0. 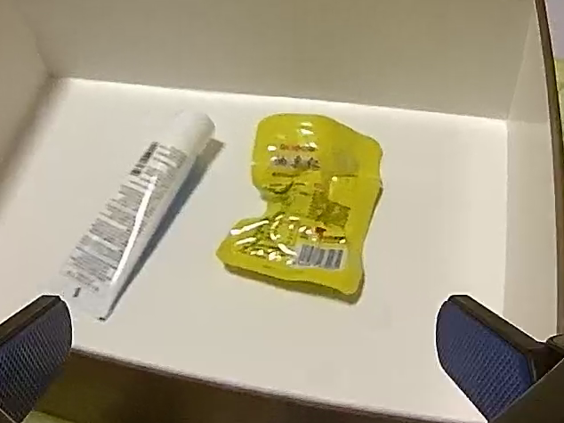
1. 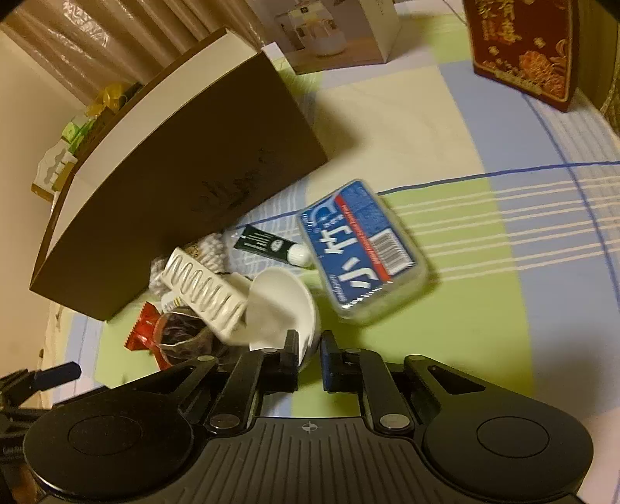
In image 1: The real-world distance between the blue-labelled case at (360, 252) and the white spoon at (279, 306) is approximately 6 cm.
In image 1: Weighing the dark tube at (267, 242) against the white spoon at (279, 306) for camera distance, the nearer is the white spoon.
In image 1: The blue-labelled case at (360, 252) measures 6 cm across.
